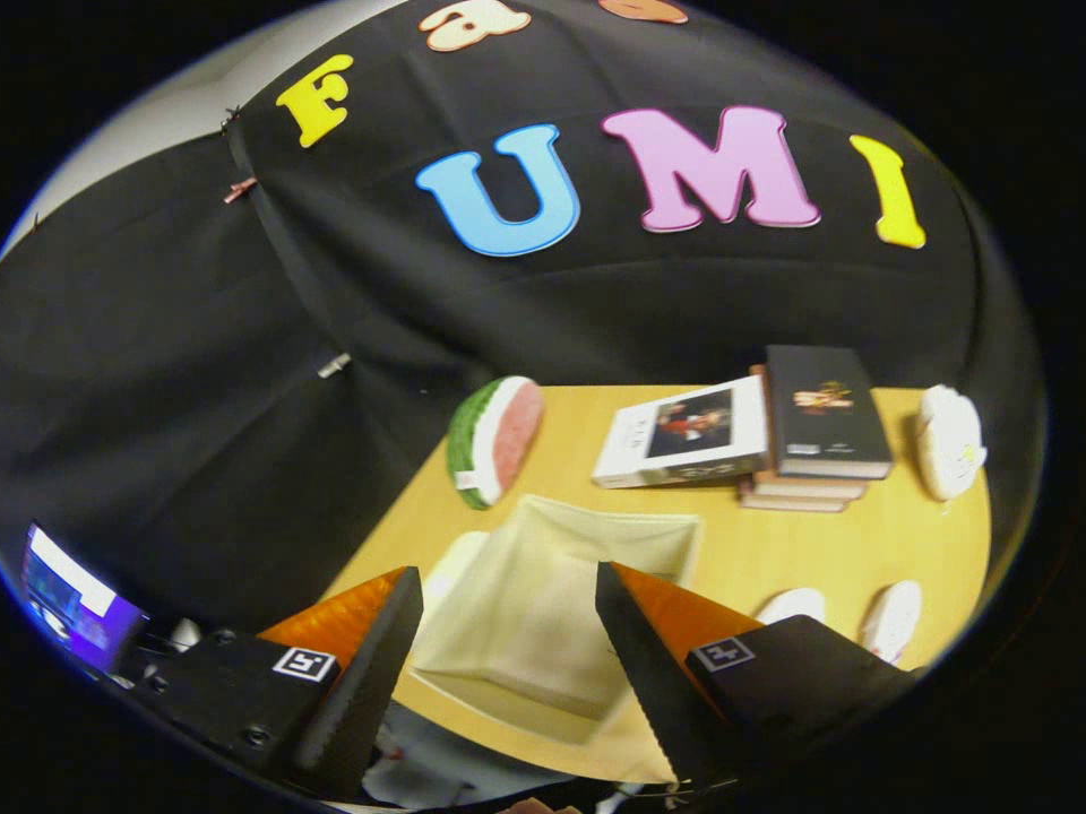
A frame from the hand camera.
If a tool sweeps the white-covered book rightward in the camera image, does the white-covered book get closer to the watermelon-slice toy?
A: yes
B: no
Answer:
B: no
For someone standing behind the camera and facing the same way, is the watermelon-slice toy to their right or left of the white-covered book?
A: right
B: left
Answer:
B: left
